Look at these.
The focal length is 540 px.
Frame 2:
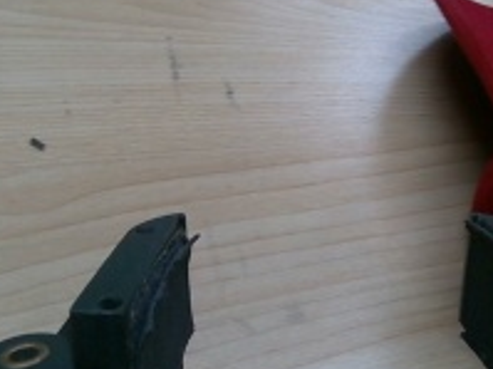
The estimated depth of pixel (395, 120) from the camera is 0.23 m.
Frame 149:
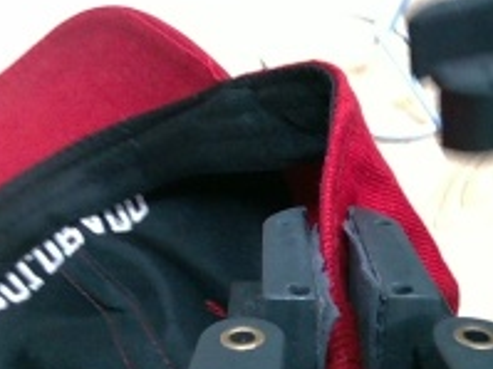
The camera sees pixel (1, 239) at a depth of 0.20 m.
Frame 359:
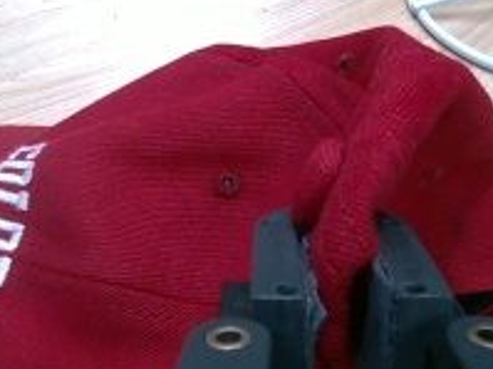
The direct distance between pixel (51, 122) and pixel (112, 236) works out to 0.13 m.
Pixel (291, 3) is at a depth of 0.31 m.
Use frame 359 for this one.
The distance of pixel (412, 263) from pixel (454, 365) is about 0.02 m.
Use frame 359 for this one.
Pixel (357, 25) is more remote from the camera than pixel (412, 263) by 0.21 m.
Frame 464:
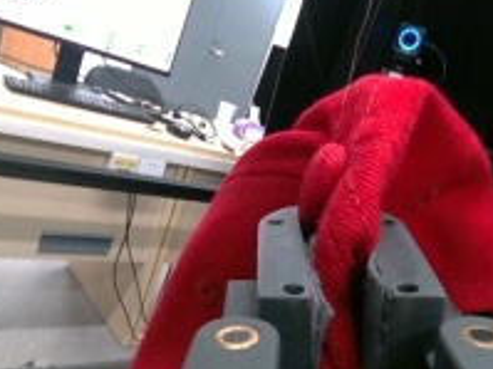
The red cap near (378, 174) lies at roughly 0.10 m from the camera.
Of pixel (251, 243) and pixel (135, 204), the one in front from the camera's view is pixel (251, 243).
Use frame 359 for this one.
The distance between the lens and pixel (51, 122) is 0.24 m.
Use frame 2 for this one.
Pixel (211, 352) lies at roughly 0.15 m from the camera.
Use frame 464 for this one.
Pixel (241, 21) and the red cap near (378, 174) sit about 4.40 m from each other.
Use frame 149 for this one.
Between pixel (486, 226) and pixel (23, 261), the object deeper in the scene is pixel (486, 226).
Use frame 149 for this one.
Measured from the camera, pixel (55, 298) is 0.20 m away.
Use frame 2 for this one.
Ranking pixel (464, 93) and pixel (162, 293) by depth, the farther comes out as pixel (464, 93).
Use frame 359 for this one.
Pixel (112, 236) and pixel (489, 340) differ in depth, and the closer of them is pixel (489, 340).
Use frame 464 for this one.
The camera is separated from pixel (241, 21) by 4.32 m.
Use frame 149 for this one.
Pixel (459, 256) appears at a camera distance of 0.27 m.
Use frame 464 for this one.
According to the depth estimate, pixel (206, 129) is 1.96 m from the camera.
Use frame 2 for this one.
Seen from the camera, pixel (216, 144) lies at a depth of 0.21 m.
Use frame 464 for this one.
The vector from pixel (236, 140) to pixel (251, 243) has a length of 1.86 m.
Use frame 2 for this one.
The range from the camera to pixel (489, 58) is 0.22 m.
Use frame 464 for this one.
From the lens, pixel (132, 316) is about 1.79 m away.
